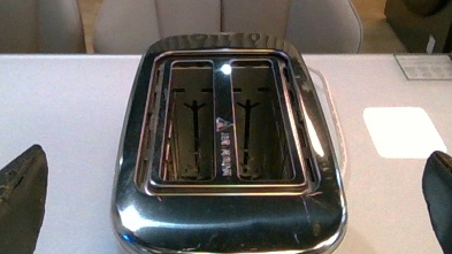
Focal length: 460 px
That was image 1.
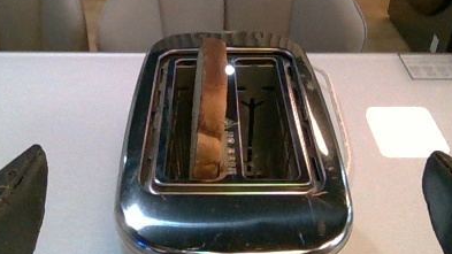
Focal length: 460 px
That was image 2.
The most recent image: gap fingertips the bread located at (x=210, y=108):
0.21 m
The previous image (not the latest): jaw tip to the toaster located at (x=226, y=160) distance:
0.22 m
